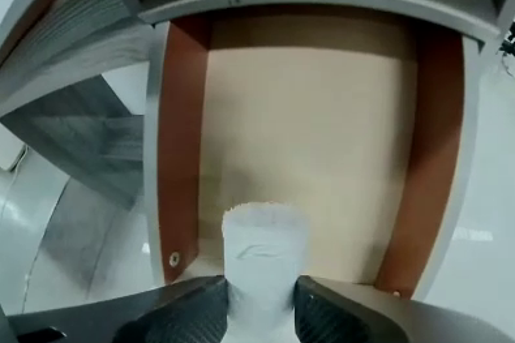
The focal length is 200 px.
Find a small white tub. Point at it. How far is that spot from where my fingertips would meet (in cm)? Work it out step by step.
Where the fingertips would meet: pixel (256, 271), depth ≈ 10.7 cm
Small white tub: pixel (264, 256), depth ≈ 8.8 cm
Forward = object depth - fingertip depth = 8.8 - 10.7 = -1.9 cm
Right of the fingertips ≈ 0.5 cm
Down from the fingertips ≈ -1.7 cm
Distance = √(forward² + right² + down²) = √((-1.9)² + 0.5² + (-1.7)²) = 2.6 cm
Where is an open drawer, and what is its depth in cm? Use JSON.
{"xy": [308, 128], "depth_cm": 14.3}
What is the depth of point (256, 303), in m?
0.093
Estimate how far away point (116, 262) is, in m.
0.344
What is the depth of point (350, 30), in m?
0.121
